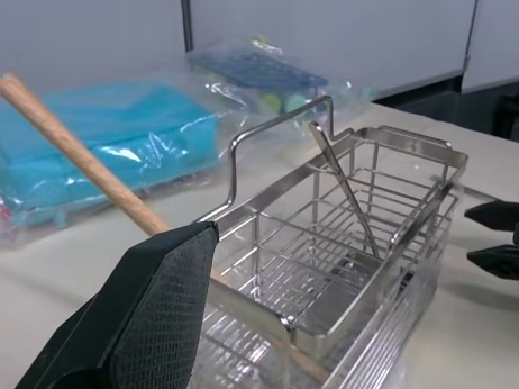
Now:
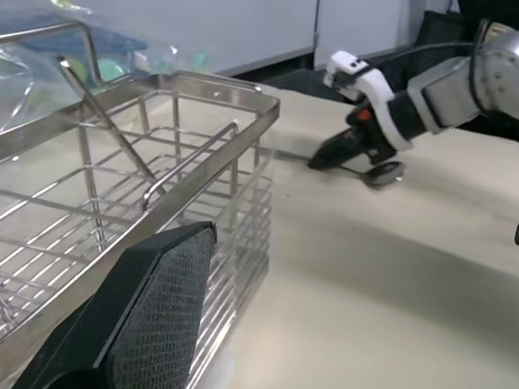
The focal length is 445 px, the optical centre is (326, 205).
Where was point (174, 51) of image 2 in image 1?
[349, 85]
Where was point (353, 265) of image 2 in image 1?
[510, 300]
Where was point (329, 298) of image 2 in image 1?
[488, 327]
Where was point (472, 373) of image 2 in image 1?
out of view
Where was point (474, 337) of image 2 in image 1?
out of view
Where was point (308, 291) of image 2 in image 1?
[468, 318]
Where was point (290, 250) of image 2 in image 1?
[452, 278]
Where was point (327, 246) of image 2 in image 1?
[486, 279]
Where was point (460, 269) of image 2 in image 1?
out of view
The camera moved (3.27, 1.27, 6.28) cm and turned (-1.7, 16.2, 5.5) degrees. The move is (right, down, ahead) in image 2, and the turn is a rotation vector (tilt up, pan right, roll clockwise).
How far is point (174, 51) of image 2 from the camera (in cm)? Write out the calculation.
Match in image 1: (349, 85)
Lens distortion: small
Corrected for the turn = (349, 85) rotated by (1.7, -16.2, -5.5) degrees = (208, 71)
Disparity in x = 208 - 174 = 34 px
Pixels from centre = 208 - 326 = -118 px
Depth = (focal length * move right - pixels from centre * move ahead) / disparity = (445 * 3.27 - (-118) * 6.28) / 34 = (1455.15 - (-741.04)) / 34 = 2196.19 / 34 = 64.6 cm
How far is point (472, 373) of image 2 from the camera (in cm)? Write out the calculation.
Match in image 1: out of view, so can't triangulate
Depth ≈ 28.1 cm
